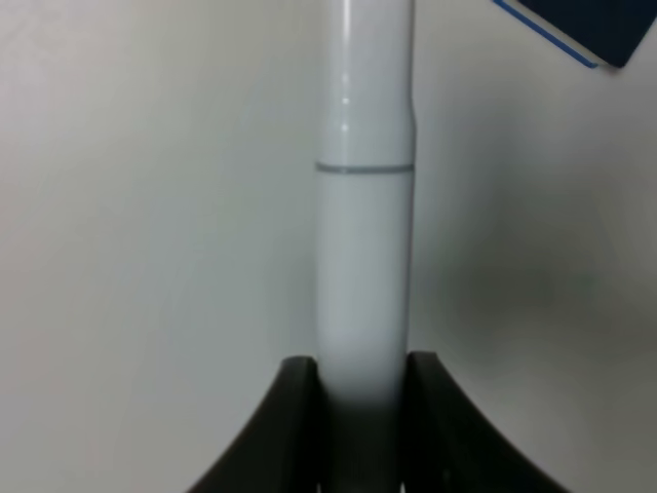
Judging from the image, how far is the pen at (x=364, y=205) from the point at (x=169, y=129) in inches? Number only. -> 7.1
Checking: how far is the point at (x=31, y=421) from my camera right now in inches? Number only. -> 11.6
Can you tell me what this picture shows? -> A black gripper holds a white, pen-like object with a dark ring around it over a plain pale surface, with part of a dark blue item at the top edge.
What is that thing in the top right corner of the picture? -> It is the corner of a dark navy object with a pale layer and a blue edge, possibly a notebook.
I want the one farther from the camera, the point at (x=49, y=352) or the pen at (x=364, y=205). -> point at (x=49, y=352)
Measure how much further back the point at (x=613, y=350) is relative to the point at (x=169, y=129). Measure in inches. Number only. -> 1.7
